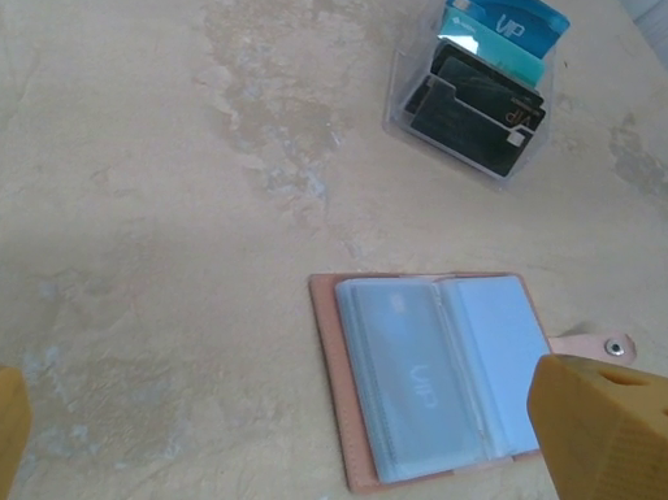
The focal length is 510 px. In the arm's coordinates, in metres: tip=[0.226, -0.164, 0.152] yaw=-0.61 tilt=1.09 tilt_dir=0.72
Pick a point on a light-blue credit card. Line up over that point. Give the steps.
Light-blue credit card: pixel (411, 377)
Spot straight below the gripper: (128, 458)
Gap right in the picture ≈ 0.133 m
Gap up in the picture ≈ 0.043 m
Picture right, in the arm's axes = (cos(yaw), sin(yaw)) = (cos(-0.61), sin(-0.61)) = (0.820, -0.573)
Picture up, in the arm's axes = (-sin(yaw), cos(yaw)) = (0.573, 0.820)
Move = gap right · picture right + gap up · picture up = 0.133 · (0.820, -0.573) + 0.043 · (0.573, 0.820) = (0.134, -0.041) m
New position = tip + move = (0.226, -0.164) + (0.134, -0.041) = (0.360, -0.205) m
Distance to move = √(0.134² + (-0.041)²) = 0.140 m
Lined up before the move (within 0.02 m)? 0.140 ≥ 0.02, so no
